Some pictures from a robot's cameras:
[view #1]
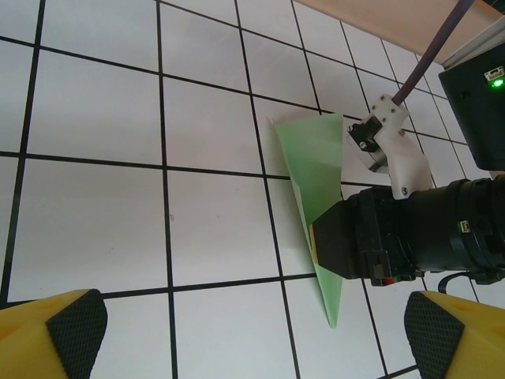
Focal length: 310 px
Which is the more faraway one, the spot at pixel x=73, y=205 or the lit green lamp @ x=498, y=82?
the spot at pixel x=73, y=205
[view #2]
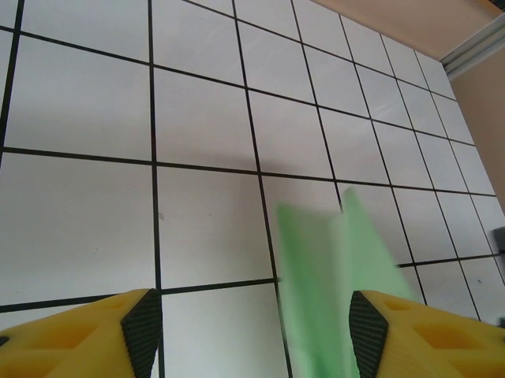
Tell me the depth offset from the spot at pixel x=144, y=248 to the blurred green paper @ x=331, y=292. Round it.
3 inches
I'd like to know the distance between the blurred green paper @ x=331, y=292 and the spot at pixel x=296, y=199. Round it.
4 inches
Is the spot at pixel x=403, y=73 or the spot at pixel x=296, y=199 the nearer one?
the spot at pixel x=296, y=199
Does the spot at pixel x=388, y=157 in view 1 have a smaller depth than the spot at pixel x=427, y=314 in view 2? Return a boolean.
false
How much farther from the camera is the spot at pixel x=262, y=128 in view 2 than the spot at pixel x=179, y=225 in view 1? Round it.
3 inches
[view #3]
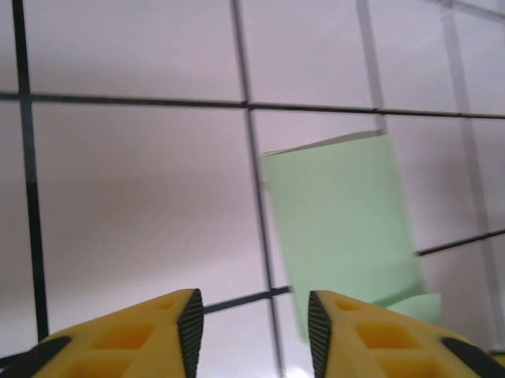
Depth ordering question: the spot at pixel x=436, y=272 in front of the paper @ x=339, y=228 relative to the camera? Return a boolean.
false
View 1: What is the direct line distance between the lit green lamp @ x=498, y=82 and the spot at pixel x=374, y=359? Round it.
10 inches
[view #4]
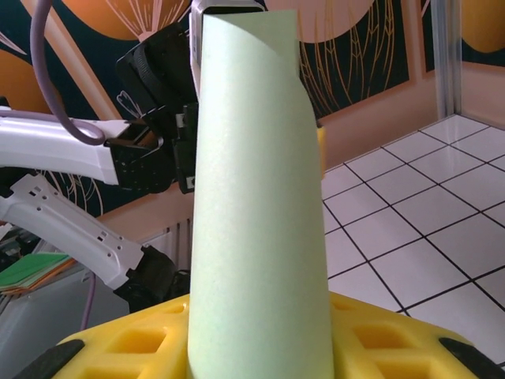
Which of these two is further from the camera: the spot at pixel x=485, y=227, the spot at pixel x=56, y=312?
the spot at pixel x=56, y=312
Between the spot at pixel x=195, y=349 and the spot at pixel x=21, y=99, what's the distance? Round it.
31 inches
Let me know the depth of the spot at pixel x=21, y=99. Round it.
25 inches
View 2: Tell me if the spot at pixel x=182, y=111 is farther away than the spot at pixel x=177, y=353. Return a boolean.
true
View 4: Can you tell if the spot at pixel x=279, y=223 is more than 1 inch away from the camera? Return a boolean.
true
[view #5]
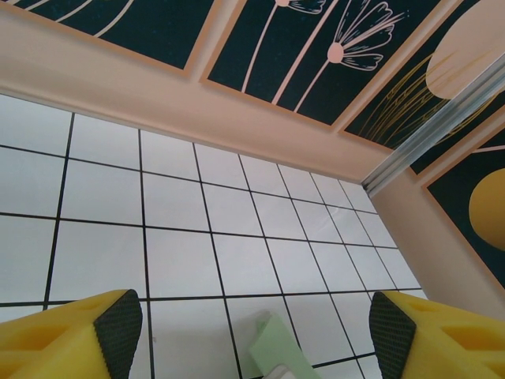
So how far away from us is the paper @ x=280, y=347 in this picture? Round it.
16 inches
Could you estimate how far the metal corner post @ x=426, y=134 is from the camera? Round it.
31 inches
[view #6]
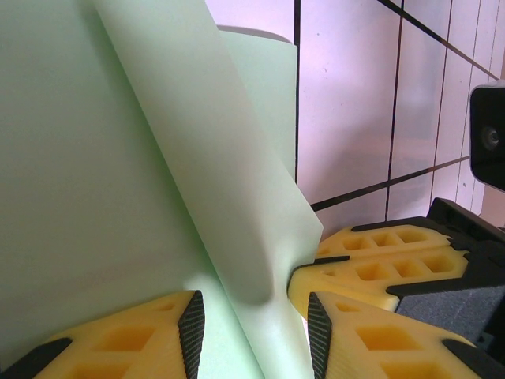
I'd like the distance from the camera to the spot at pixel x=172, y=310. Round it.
3 inches
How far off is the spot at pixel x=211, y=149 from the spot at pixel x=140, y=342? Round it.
2 inches
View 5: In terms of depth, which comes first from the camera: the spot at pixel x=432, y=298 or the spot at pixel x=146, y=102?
the spot at pixel x=146, y=102
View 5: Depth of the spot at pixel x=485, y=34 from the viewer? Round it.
24 inches
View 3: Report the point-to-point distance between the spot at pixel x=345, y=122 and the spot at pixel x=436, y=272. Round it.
5 inches
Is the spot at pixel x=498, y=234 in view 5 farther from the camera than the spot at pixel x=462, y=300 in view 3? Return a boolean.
true
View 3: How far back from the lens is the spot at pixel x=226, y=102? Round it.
6 inches
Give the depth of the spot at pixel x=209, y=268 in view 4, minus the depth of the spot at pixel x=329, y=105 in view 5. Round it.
-23 inches
